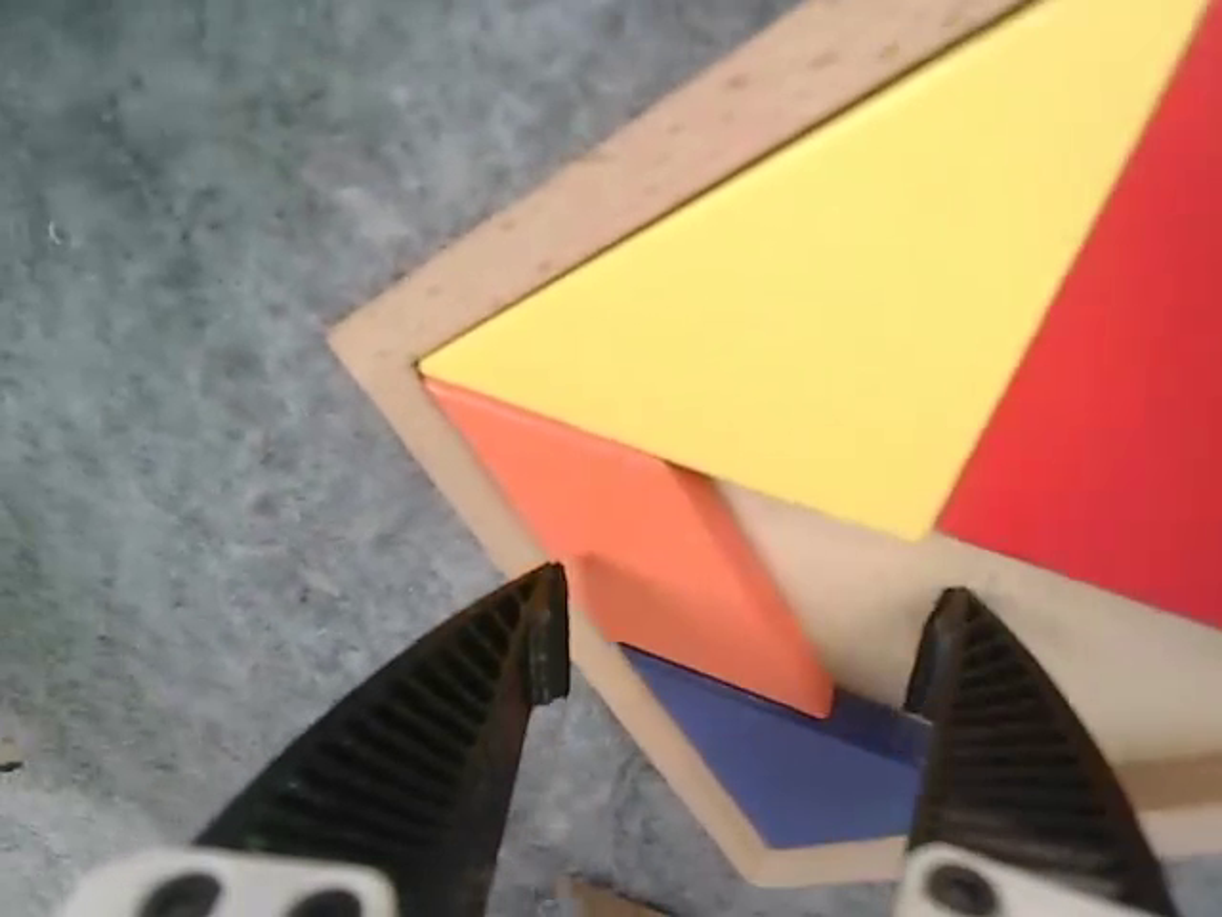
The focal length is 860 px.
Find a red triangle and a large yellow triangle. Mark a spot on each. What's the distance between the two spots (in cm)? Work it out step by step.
Red triangle: at (1093, 478), depth ≈ 9.3 cm
Large yellow triangle: at (808, 339), depth ≈ 9.5 cm
Difference in the image plane ≈ 3.4 cm
Depth difference = 9.5 - 9.3 = 0.2 cm
Total distance = sqrt(difference in the image plane^2 + depth difference^2) = sqrt(3.4^2 + 0.2^2) = 3.4 cm
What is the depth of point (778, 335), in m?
0.096
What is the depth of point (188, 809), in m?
0.224
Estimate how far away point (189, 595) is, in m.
0.173
